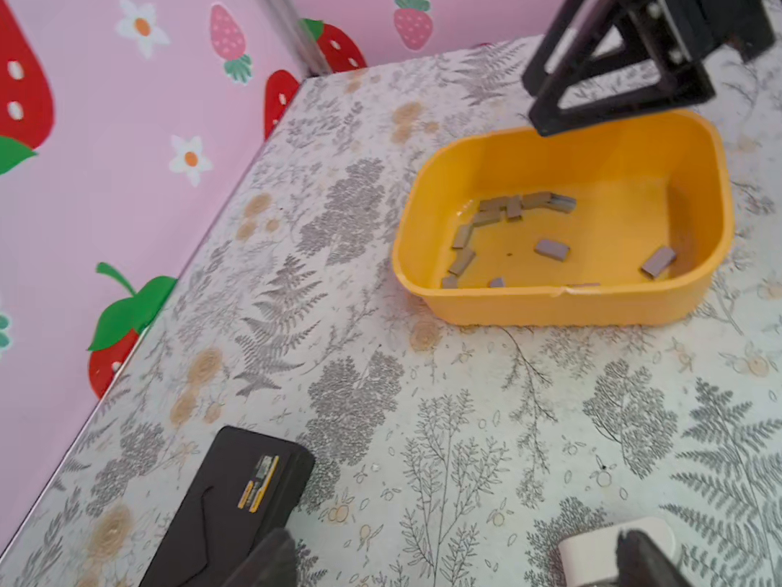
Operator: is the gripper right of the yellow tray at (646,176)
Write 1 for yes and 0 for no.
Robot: 0
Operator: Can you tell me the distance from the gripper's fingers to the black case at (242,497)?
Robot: 32.7 cm
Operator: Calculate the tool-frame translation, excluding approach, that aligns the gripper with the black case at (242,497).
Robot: 15.8 cm left; 21.0 cm down
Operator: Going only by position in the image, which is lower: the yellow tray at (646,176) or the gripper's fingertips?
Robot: the gripper's fingertips
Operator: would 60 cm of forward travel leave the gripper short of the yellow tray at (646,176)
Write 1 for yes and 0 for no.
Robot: 0
